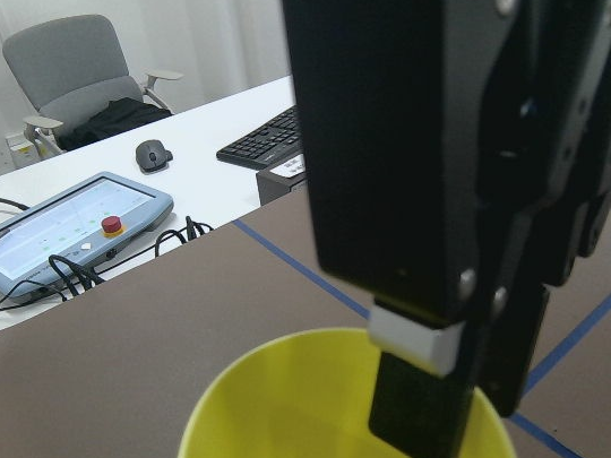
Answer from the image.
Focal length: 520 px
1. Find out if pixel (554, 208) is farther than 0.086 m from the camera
yes
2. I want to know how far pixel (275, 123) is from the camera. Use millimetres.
1167 mm
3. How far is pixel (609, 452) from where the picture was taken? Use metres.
0.378 m
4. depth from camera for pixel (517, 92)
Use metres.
0.103 m
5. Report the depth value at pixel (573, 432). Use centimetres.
39.4 cm
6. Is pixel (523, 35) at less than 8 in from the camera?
yes
